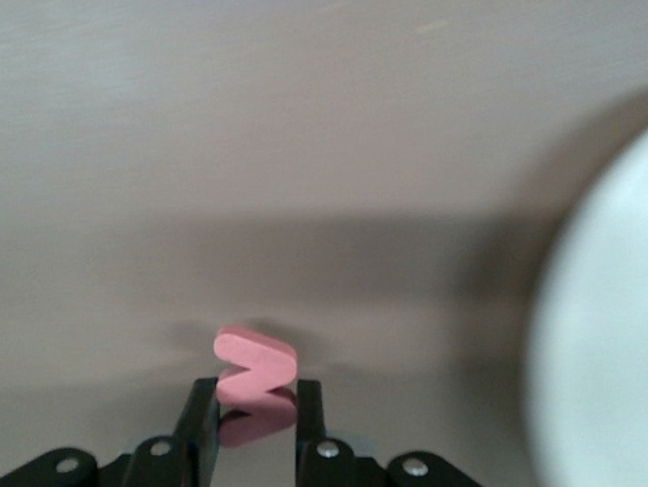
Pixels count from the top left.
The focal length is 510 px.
How far is the spot at pixel (355, 74) from me, looking through this camera? Reply in plain English.
Answer:
The spot at pixel (355, 74) appears at a camera distance of 0.167 m.
Can you measure the spot at pixel (188, 193) to the spot at pixel (534, 169)? Reply in plain English.
Answer:
The direct distance between the spot at pixel (188, 193) and the spot at pixel (534, 169) works out to 0.118 m.
I need the actual distance from the spot at pixel (558, 78) to the spot at pixel (45, 9), not the on-screen one. Reply in plain English.
Answer:
Measured in 3D, the distance from the spot at pixel (558, 78) to the spot at pixel (45, 9) is 0.169 m.
Let me know the depth of the spot at pixel (334, 280). Reply in plain English.
Answer:
The distance from the camera to the spot at pixel (334, 280) comes out to 0.178 m.
What's the distance between the spot at pixel (361, 234) and the spot at pixel (334, 280)? Reply in plain English.
Answer:
The distance from the spot at pixel (361, 234) to the spot at pixel (334, 280) is 0.018 m.
Estimate depth: the spot at pixel (558, 78). Reply in plain English.
Answer:
Looking through the camera, the spot at pixel (558, 78) is about 0.176 m away.
